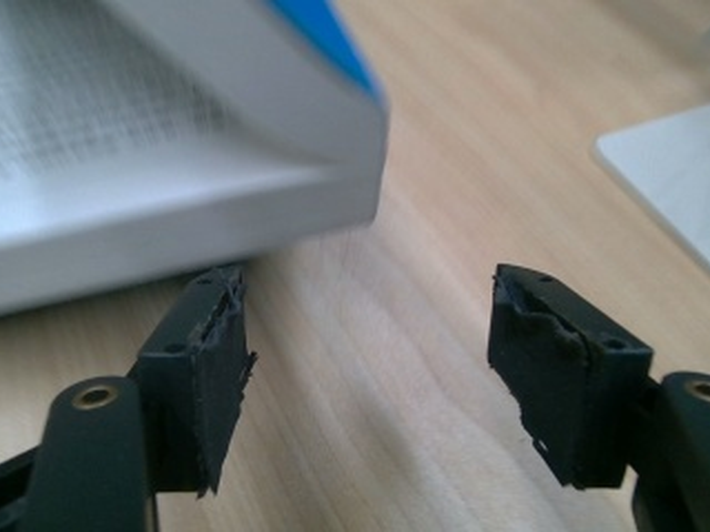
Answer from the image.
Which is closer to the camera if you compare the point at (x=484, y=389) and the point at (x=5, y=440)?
The point at (x=5, y=440).
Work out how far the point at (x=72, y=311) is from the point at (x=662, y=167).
22.7 centimeters.
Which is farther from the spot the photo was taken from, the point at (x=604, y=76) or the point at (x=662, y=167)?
The point at (x=604, y=76).
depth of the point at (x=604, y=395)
6.9 centimeters.
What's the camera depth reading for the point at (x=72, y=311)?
13.1 centimeters.
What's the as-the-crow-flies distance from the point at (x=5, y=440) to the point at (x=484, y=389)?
12.5 centimeters.
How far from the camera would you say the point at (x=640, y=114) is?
22.9 centimeters.
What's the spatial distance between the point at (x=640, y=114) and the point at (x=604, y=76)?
2.8 centimeters.
